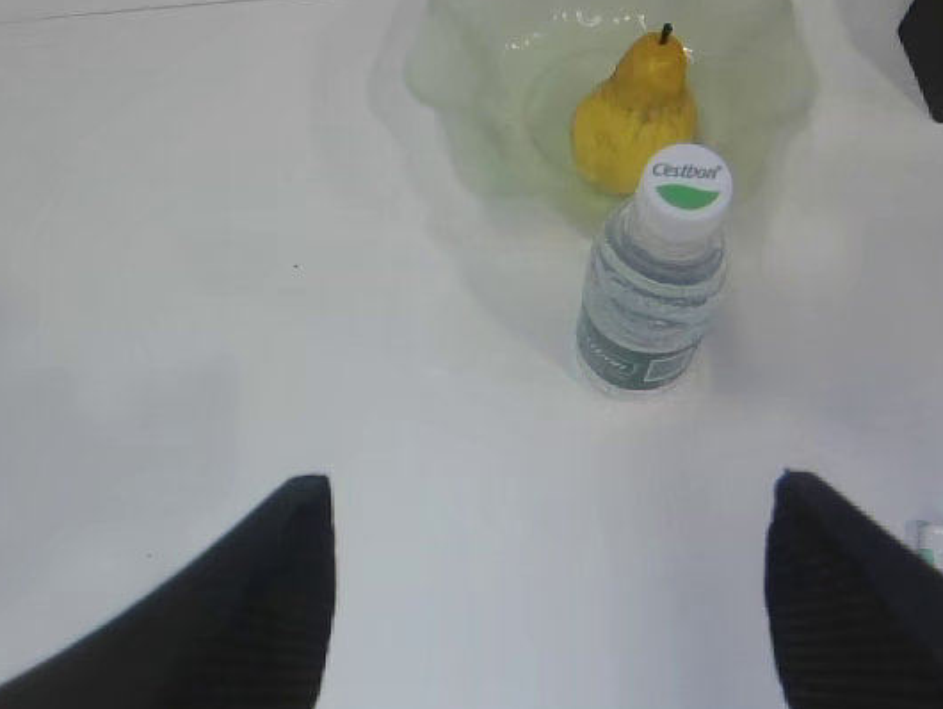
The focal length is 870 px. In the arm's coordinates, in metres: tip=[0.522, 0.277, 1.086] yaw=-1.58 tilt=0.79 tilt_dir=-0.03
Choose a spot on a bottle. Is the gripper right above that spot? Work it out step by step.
Bottle: pixel (653, 280)
Where the gripper would land: (521, 648)
Offset right in the picture ≈ 0.046 m
Offset up in the picture ≈ 0.124 m
Picture right, in the arm's axes = (cos(yaw), sin(yaw)) = (cos(-1.58), sin(-1.58)) = (-0.009, -1.000)
Picture up, in the arm's axes = (-sin(yaw), cos(yaw)) = (1.000, -0.009)
Move = offset right * picture right + offset up * picture up = 0.046 * (-0.009, -1.000) + 0.124 * (1.000, -0.009) = (0.124, -0.047) m
Goal = tip + move = (0.522, 0.277) + (0.124, -0.047) = (0.646, 0.230) m
Distance to move = sqrt(0.124^2 + (-0.047)^2) = 0.133 m
Lined up (within 0.02 m)? 0.133 >= 0.02, so no
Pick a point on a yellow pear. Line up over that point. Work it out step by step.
Yellow pear: pixel (637, 113)
Where the gripper would land: (521, 648)
Offset right in the picture ≈ 0.053 m
Offset up in the picture ≈ 0.250 m
Picture right, in the arm's axes = (cos(yaw), sin(yaw)) = (cos(-1.58), sin(-1.58)) = (-0.009, -1.000)
Picture up, in the arm's axes = (-sin(yaw), cos(yaw)) = (1.000, -0.009)
Move = offset right * picture right + offset up * picture up = 0.053 * (-0.009, -1.000) + 0.250 * (1.000, -0.009) = (0.250, -0.055) m
Goal = tip + move = (0.522, 0.277) + (0.250, -0.055) = (0.772, 0.222) m
Distance to move = sqrt(0.250^2 + (-0.055)^2) = 0.256 m
Already lined up (within 0.02 m)? 0.256 >= 0.02, so no
